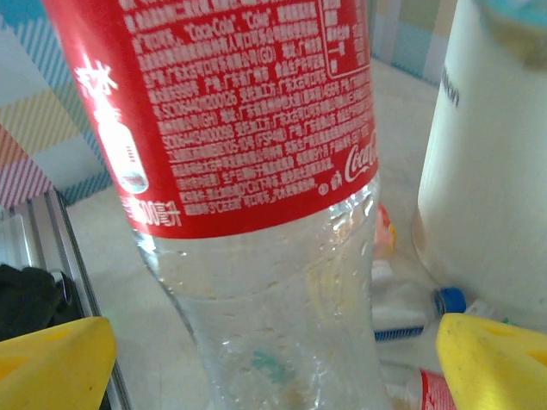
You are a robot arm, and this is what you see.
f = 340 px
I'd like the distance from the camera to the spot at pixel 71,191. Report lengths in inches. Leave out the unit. 24.7
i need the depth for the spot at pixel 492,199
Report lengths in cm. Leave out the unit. 27.4
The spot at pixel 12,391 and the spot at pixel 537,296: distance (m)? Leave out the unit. 0.392
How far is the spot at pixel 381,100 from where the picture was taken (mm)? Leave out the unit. 664
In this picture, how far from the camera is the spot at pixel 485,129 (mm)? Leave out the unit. 245
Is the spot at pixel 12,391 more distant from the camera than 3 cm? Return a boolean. True
